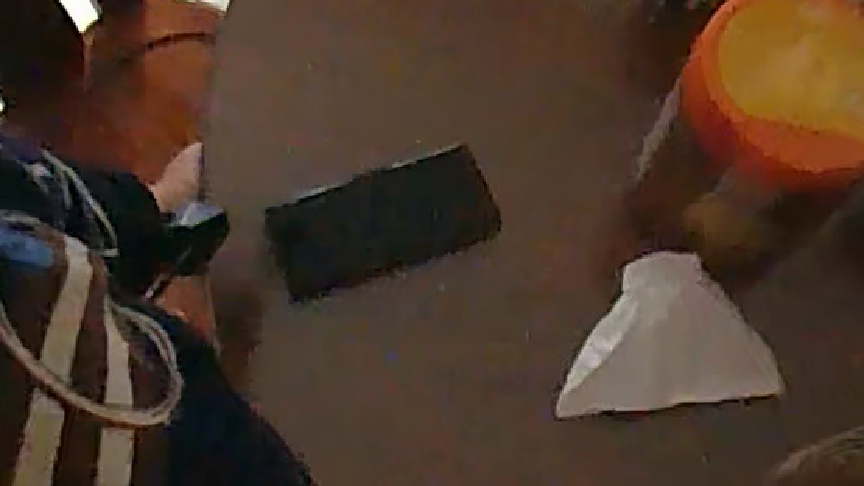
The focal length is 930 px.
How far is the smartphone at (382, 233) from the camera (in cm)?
71.9
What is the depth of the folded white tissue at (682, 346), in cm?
65.2
